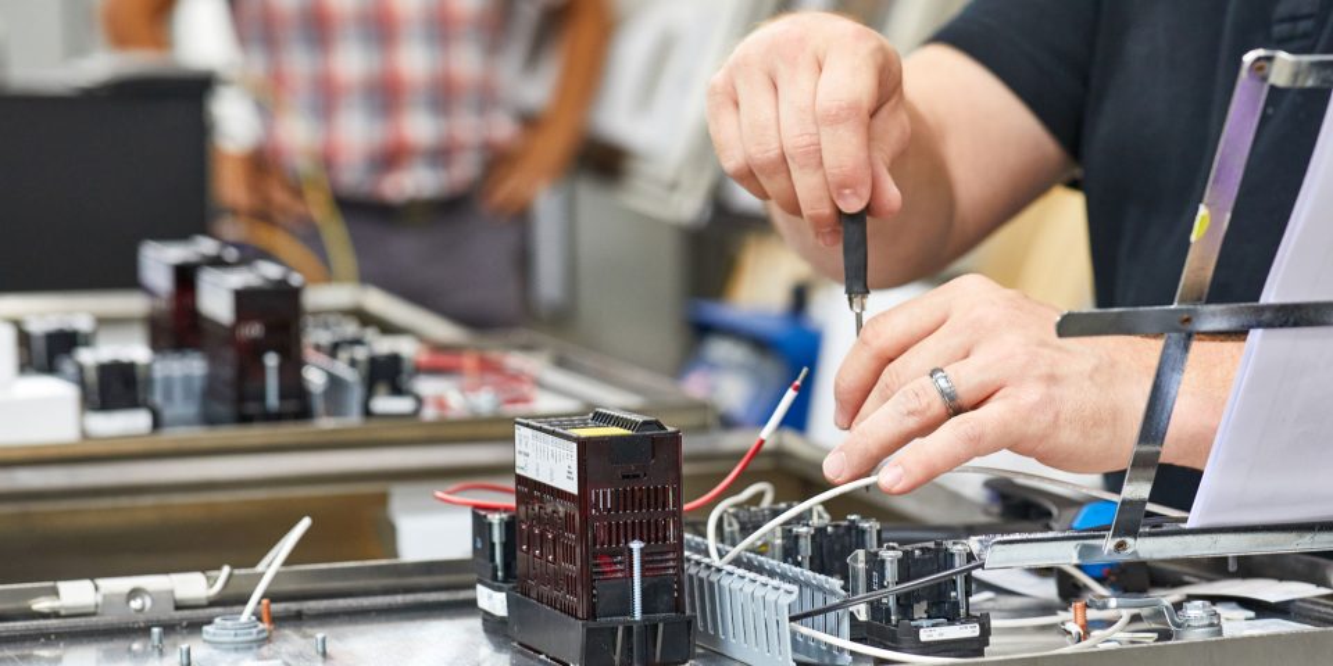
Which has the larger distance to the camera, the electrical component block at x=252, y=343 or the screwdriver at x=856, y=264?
The electrical component block.
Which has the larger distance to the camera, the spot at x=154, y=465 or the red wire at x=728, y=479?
The spot at x=154, y=465.
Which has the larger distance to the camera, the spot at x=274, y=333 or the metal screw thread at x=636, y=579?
The spot at x=274, y=333.
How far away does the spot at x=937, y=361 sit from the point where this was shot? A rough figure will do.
Approximately 1.3 m.
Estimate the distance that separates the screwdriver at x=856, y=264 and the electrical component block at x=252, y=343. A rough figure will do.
Approximately 0.7 m.
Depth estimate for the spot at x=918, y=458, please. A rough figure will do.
Approximately 1.2 m.
